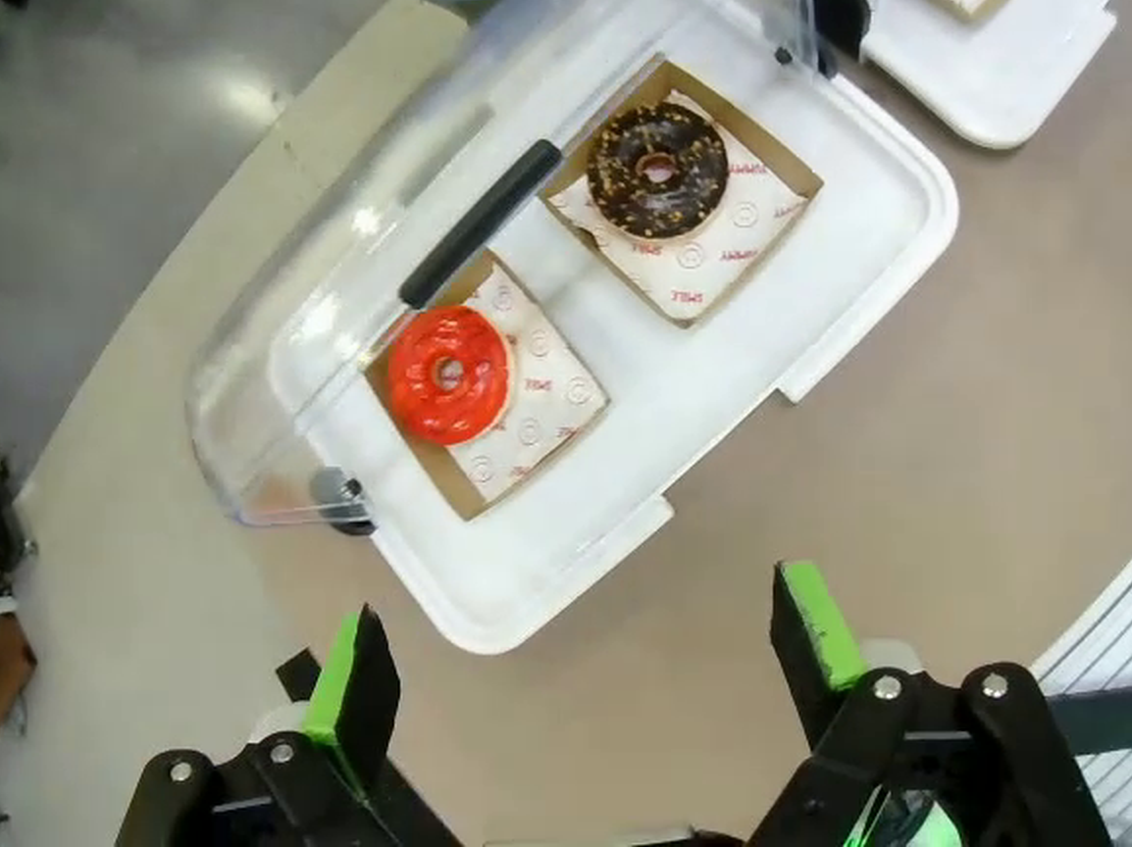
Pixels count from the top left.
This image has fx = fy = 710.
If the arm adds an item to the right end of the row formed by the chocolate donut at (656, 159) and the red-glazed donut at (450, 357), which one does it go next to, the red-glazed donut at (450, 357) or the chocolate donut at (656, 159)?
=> the chocolate donut
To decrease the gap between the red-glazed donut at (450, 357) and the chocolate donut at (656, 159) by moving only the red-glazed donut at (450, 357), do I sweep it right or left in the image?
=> right
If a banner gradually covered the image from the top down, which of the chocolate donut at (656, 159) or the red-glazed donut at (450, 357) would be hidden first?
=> the chocolate donut
